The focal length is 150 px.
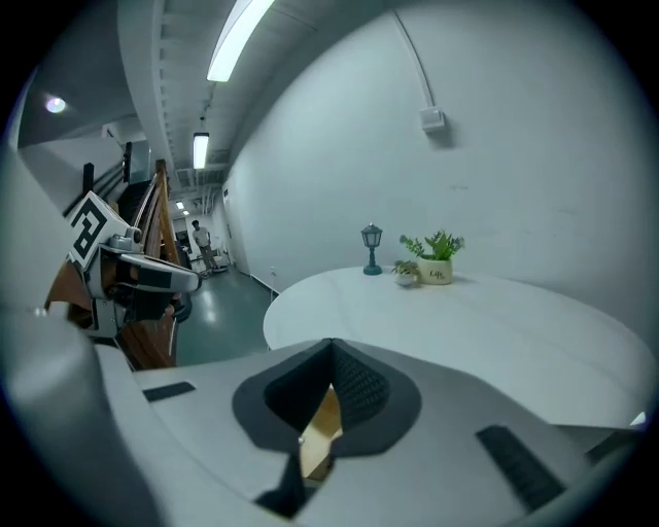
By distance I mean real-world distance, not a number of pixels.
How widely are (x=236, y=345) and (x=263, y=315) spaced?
514 millimetres

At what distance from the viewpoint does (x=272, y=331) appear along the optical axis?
1.075 feet

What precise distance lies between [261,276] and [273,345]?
2.33m

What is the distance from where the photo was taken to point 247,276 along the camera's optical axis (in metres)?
3.09

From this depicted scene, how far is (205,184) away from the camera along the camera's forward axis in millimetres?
3084

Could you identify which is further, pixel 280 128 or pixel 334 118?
pixel 280 128

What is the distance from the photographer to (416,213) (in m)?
0.61

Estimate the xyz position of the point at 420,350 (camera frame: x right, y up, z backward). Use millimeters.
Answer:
(157, -158, -238)

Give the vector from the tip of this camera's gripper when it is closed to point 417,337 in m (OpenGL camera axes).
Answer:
(0.174, -0.095, -0.165)

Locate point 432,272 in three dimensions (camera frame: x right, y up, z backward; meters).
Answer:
(0.321, -0.030, -0.454)

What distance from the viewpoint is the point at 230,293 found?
2.31 m

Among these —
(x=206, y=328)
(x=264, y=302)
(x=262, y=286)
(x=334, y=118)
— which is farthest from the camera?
(x=262, y=286)

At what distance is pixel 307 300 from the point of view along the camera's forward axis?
46.1 cm

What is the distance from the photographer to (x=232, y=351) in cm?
114.6

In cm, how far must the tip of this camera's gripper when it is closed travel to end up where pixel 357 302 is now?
33.3

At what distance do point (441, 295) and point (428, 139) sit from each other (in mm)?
602

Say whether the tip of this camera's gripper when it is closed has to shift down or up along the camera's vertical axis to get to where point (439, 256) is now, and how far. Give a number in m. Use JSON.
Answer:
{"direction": "up", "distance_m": 0.073}

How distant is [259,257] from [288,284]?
0.83 m

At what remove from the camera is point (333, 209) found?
37.14 inches

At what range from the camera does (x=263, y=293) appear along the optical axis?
2260 millimetres

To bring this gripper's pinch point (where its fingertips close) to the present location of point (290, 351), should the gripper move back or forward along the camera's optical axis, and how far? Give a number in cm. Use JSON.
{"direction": "back", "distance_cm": 2.2}

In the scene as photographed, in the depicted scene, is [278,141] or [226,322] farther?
[226,322]

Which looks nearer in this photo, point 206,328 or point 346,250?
point 346,250

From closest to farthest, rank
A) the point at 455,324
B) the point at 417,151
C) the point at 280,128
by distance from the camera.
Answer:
the point at 455,324 < the point at 417,151 < the point at 280,128

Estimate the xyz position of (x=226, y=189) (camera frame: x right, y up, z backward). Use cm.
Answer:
(-242.5, 165.0, -291.5)

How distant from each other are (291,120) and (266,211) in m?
0.98

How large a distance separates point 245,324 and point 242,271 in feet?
6.85
